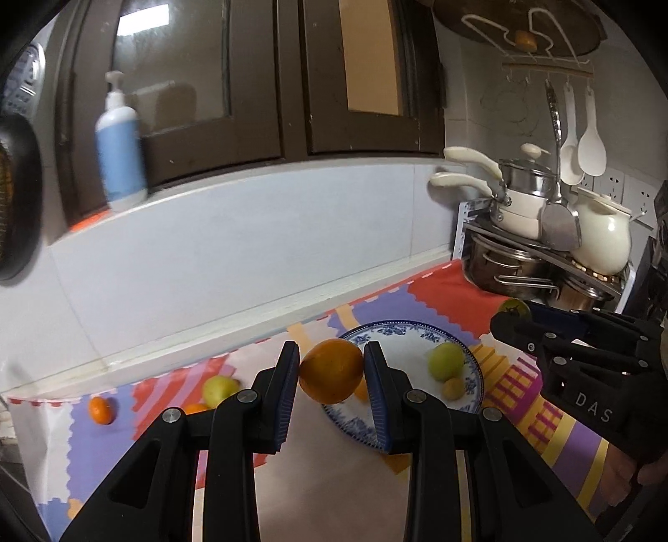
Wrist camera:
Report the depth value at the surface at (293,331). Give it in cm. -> 38.9 cm
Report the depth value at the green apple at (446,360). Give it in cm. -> 28.5 cm
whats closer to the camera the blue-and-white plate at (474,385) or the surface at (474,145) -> the blue-and-white plate at (474,385)
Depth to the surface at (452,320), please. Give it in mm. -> 406 mm
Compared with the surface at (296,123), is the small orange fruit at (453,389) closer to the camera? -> yes
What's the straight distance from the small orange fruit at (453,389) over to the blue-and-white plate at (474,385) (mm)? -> 35 mm
